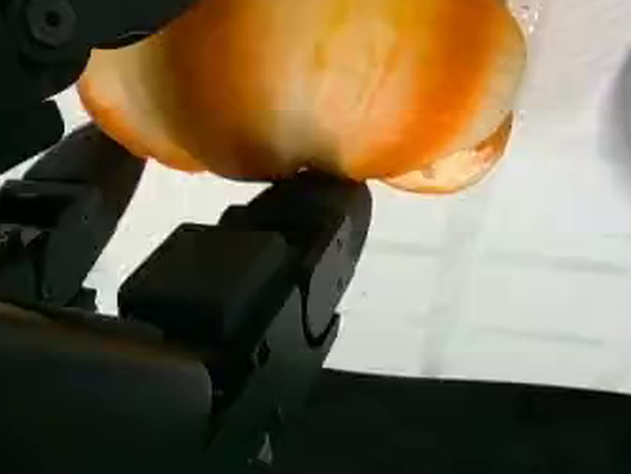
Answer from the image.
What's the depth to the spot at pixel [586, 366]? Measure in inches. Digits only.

16.6

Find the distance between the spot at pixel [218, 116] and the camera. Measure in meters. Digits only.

0.137

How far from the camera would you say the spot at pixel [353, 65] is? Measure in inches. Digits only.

5.5

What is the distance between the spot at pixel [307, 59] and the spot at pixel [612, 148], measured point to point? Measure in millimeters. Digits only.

122

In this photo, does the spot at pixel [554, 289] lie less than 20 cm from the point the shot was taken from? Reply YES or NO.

NO

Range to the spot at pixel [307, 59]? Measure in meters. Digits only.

0.137

